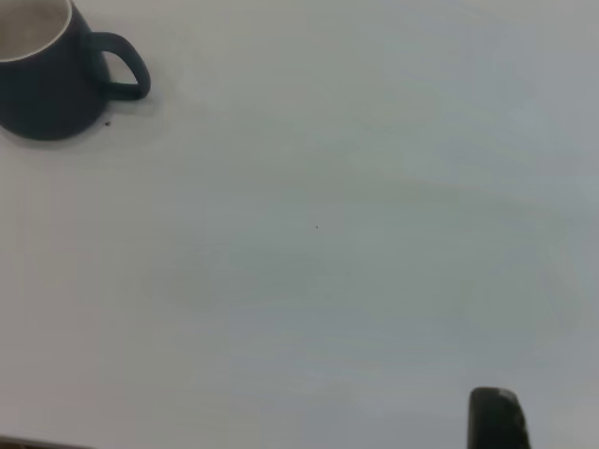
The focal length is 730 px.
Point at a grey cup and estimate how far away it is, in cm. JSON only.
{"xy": [47, 66], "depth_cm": 49.9}
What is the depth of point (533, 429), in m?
0.462
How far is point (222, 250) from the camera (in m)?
0.520
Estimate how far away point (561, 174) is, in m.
0.558
